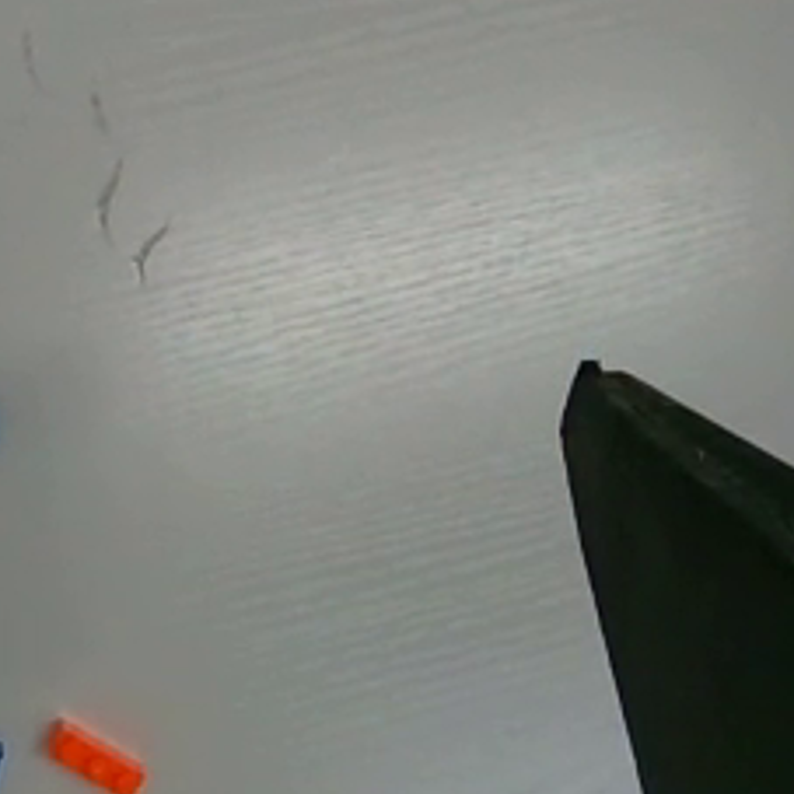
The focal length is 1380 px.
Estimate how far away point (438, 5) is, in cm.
37.3
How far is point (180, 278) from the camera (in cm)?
35.4
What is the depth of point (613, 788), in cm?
36.7
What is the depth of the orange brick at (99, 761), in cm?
34.2
